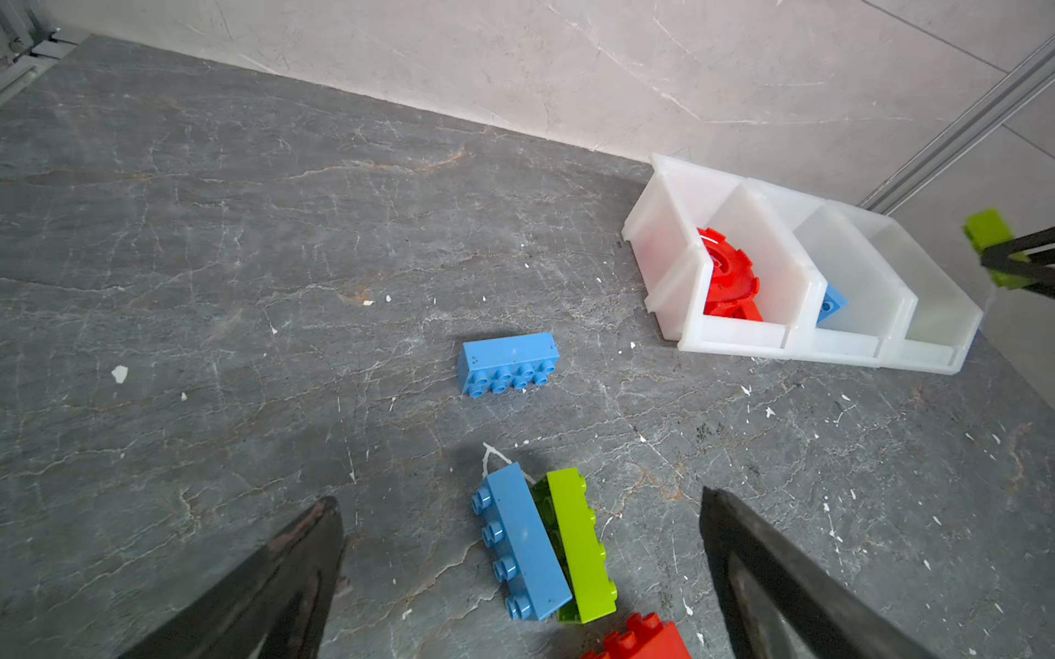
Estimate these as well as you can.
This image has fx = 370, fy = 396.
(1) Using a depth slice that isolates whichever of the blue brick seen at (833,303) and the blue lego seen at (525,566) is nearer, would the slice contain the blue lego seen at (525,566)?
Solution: Yes
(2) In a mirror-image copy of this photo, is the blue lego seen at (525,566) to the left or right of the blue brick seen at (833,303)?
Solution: Right
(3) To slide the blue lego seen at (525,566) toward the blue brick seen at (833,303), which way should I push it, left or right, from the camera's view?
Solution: Right
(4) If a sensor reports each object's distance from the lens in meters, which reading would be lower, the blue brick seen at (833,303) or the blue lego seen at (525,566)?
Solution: The blue lego
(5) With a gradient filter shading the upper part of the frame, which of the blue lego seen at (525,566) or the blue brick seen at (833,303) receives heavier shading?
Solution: The blue brick
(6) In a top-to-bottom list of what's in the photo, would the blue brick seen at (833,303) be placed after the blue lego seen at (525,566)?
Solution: No
